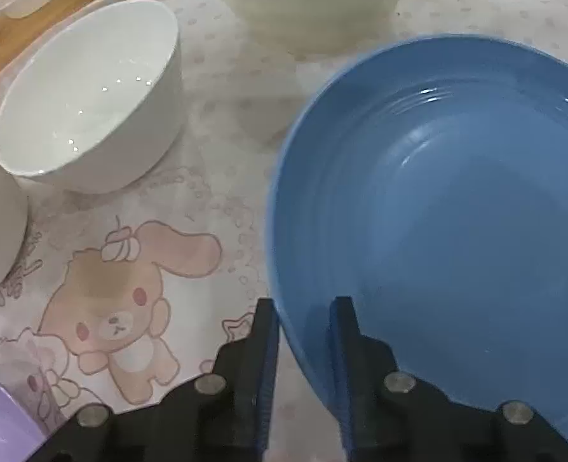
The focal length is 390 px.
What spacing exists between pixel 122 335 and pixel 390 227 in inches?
5.30

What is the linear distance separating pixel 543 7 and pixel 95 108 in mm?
333

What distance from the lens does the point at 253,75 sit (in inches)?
8.75

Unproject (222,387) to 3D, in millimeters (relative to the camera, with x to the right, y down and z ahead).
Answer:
(-14, 34, 80)

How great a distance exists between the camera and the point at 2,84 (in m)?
0.288

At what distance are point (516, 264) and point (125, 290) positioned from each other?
0.183 m

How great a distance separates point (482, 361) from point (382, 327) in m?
0.044

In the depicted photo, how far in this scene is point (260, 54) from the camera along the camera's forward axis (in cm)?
22.9

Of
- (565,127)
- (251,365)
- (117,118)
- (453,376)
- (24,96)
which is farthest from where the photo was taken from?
(117,118)

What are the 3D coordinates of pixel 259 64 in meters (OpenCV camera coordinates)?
(-0.016, -0.103, 0.225)

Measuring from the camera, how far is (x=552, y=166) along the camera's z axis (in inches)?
6.06

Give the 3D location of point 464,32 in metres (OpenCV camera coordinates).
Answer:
(0.117, -0.128, 0.209)

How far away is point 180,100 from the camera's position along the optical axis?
188 millimetres

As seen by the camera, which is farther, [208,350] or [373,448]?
[208,350]

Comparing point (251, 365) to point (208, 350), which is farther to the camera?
point (208, 350)

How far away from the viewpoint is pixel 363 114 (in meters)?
0.163

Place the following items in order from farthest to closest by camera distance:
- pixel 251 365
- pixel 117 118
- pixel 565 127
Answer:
1. pixel 117 118
2. pixel 565 127
3. pixel 251 365

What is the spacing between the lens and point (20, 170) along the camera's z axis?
0.499 ft

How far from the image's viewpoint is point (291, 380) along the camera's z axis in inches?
6.06

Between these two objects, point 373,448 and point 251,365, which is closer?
point 373,448

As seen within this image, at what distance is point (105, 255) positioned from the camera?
0.192m

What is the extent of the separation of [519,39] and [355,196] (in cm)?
17.4

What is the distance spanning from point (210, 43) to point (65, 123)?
11.2cm
